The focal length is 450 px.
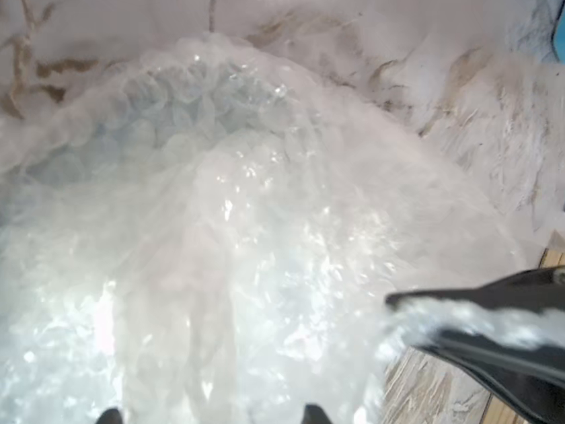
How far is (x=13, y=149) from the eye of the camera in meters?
0.107

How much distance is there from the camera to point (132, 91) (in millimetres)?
125

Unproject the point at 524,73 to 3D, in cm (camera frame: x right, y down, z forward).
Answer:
(17.6, -9.8, 35.5)

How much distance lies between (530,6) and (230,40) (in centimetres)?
27.0

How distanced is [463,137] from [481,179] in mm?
59

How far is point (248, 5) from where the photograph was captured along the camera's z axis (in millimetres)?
149

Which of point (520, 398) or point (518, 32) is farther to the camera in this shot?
point (518, 32)

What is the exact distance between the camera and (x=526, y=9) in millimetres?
323

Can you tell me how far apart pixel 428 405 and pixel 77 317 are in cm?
35.4

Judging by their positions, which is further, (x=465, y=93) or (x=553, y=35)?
(x=553, y=35)

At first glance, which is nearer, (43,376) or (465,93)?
(43,376)

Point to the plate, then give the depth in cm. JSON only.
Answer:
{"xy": [95, 151], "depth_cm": 12.2}

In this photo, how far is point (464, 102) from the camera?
11.64 inches

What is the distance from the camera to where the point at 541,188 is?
47.7cm

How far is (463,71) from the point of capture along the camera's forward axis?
281 mm

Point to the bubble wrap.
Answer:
(207, 285)

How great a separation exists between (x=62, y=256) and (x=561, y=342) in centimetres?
12.4

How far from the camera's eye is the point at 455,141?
0.302m

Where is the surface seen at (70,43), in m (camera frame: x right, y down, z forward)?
(-0.056, -0.042, 0.109)
